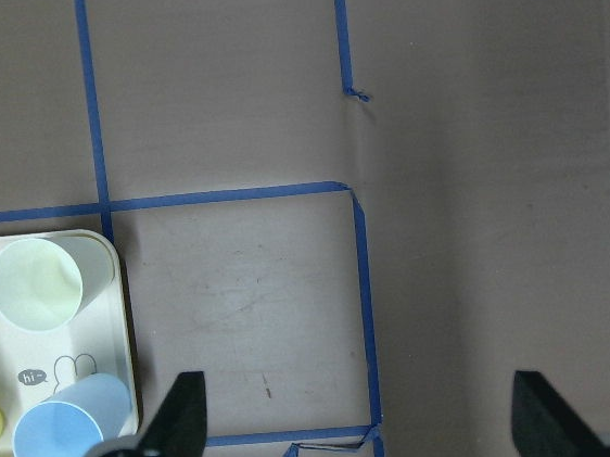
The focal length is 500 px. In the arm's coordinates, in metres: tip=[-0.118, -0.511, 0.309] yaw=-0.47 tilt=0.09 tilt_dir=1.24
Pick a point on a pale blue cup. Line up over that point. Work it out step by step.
Pale blue cup: pixel (53, 432)
Where the gripper would land: (345, 253)
Error right in the image ~ -0.269 m
Error up in the image ~ -0.152 m
Image right, in the arm's axes = (cos(yaw), sin(yaw)) = (cos(-0.47), sin(-0.47)) = (0.892, -0.453)
Image up, in the arm's axes = (-sin(yaw), cos(yaw)) = (0.453, 0.892)
Move = error right * image right + error up * image up = -0.269 * (0.892, -0.453) + (-0.152) * (0.453, 0.892) = (-0.309, -0.014) m
Goal = tip + move = (-0.118, -0.511) + (-0.309, -0.014) = (-0.427, -0.525) m
Length of the move = sqrt((-0.309)**2 + (-0.014)**2) = 0.309 m
Lined up before the move (within 0.02 m)? 0.309 >= 0.02, so no
